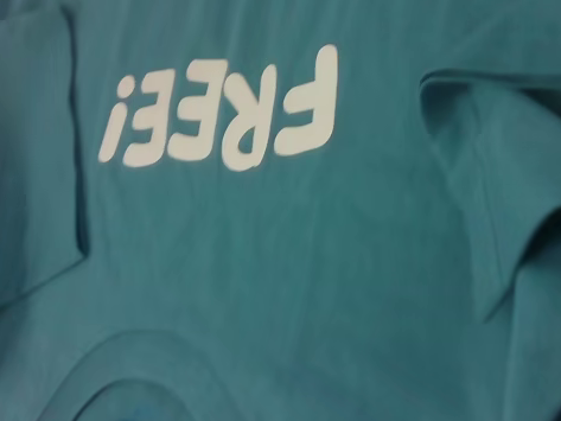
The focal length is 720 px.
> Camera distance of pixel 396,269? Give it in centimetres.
roughly 26.4 centimetres
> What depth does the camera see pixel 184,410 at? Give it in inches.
roughly 12.9 inches
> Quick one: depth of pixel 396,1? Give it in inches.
roughly 11.4 inches
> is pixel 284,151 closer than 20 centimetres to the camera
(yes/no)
no
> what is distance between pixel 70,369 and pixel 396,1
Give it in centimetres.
roughly 25.6 centimetres
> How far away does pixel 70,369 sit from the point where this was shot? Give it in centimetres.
roughly 39.6 centimetres
